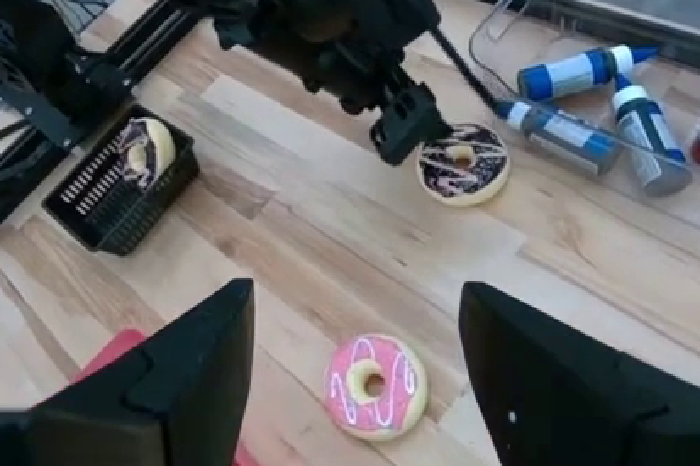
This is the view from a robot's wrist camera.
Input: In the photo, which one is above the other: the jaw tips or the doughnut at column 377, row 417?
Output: In the photo, the jaw tips are above the doughnut at column 377, row 417.
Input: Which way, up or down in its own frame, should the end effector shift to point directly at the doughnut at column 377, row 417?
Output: Move the gripper down.
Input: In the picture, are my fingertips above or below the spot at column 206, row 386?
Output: In the picture, the fingertips are above the spot at column 206, row 386.
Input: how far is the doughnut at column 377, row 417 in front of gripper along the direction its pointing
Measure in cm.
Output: Close to 23.8 cm.
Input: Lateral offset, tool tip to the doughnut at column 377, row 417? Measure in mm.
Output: Maybe 41 mm to the right.
